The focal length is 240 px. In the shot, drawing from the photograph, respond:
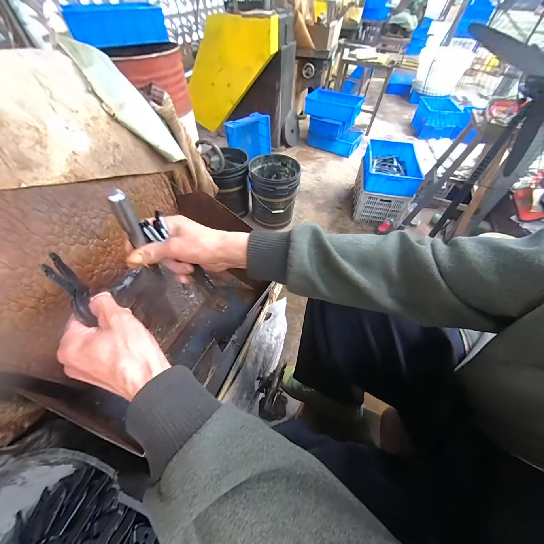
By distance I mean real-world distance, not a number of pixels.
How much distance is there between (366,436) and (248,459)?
0.639m

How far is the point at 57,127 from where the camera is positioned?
37.9 cm

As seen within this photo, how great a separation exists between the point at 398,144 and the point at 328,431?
6.837 ft

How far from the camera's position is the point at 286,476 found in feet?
0.624

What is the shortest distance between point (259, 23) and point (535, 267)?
2.435 m

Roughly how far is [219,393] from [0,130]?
496mm

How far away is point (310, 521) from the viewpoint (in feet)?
0.535

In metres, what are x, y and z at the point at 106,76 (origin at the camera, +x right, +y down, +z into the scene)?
(-0.300, -0.355, 0.438)

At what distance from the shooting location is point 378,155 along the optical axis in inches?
76.85

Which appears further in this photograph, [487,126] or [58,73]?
[487,126]

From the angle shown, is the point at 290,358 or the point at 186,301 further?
the point at 290,358

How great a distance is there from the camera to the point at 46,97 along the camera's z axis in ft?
1.235

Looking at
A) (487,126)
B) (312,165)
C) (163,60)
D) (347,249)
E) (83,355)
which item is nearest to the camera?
(83,355)

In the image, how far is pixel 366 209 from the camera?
73.88 inches

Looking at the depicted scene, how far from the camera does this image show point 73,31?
1478mm

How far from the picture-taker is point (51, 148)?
36.0 cm

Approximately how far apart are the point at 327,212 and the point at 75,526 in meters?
2.067

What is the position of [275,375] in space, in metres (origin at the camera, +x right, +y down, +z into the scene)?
(0.008, 0.233, 0.544)

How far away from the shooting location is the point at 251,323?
0.519m

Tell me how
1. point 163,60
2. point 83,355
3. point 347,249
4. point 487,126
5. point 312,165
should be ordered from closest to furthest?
1. point 83,355
2. point 347,249
3. point 487,126
4. point 163,60
5. point 312,165

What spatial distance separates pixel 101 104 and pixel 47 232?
25.1 cm

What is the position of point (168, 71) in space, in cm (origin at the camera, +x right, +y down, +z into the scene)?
(-62.0, -119.7, 144.6)

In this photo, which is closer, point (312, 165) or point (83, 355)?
point (83, 355)
